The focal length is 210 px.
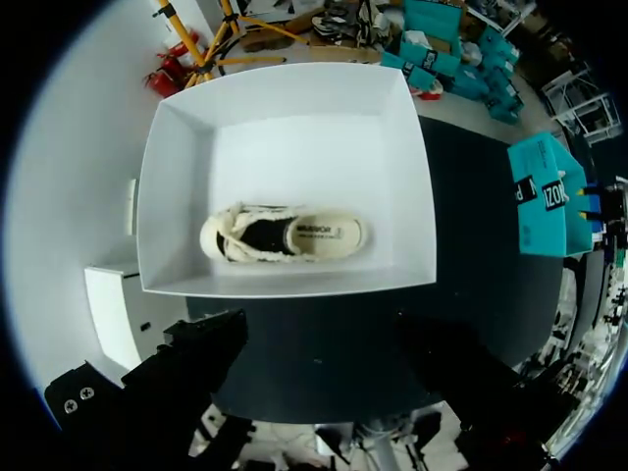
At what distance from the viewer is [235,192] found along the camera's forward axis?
13.34 inches

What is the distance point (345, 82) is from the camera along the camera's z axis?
0.24 m

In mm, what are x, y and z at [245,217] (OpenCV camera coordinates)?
(-100, -32, 265)

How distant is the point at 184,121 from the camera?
276 mm

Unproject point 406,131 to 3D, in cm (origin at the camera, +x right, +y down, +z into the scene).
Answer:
(11.8, -14.9, 23.7)

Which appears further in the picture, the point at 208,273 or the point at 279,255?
the point at 208,273

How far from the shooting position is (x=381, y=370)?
0.35 m

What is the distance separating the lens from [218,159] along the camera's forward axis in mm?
338

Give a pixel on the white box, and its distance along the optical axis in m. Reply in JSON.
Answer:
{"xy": [413, 195], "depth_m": 0.248}

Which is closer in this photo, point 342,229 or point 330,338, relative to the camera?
point 342,229

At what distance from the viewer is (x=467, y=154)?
1.140ft

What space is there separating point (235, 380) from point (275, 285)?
0.29 meters

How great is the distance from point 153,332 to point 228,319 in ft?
3.04

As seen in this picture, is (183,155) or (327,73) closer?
(327,73)

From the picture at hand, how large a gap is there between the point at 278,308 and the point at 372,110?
399 mm

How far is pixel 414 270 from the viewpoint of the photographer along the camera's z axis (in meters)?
0.26

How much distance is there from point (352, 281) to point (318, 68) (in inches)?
11.52

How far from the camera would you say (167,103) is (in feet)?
0.68
